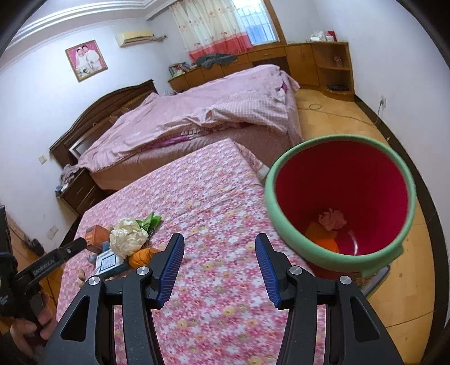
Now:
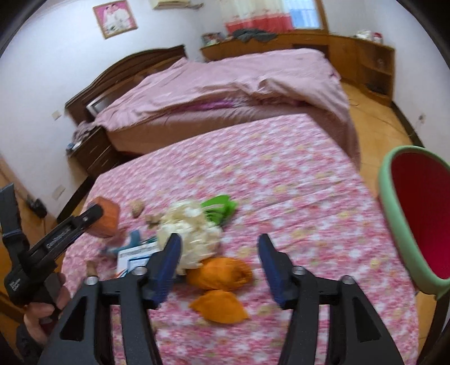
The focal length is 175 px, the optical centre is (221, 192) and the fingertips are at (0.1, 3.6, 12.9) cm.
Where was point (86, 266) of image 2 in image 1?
[78, 277]
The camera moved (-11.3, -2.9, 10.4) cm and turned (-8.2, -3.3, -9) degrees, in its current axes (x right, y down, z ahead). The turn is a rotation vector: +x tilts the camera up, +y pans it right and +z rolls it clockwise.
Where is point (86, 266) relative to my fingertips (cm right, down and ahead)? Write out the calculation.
Same point in image 1: (78, 277)
Lens distortion: too large to triangulate
Estimated depth: about 20.1 cm
Right of the camera: about -21.9 cm
Down from the camera: about 12.1 cm
Offset = (right, down, depth) - fingertips = (-21.9, 12.1, 20.1) - (0.1, 3.6, 12.9) = (-22.0, 8.5, 7.2) cm
If I closed now, would that point be between the fingertips? no
